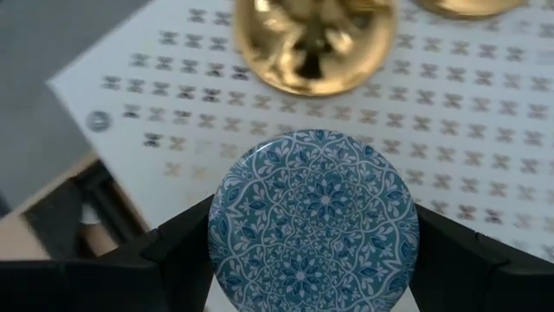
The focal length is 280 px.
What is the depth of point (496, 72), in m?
0.119
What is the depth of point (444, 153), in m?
0.121
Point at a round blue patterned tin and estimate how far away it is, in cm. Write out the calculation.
Position in the image: (314, 229)
Edge pixels: (209, 221), (417, 221)
Size in the image = 417 − 209 = 208 px
Actual size ≈ 6.2 cm
Distance from the camera = focal length × actual size / size in the image = 280 × 6.2 / 208 = 8.3 cm
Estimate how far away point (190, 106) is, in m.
0.125
